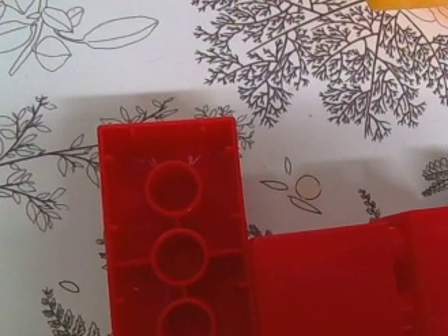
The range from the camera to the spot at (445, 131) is 15.5 centimetres.
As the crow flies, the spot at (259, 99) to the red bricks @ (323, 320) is 6.8 centimetres.
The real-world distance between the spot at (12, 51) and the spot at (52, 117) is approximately 2.1 centimetres.
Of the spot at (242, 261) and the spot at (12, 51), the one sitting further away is the spot at (12, 51).
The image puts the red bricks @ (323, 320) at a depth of 11.3 centimetres.
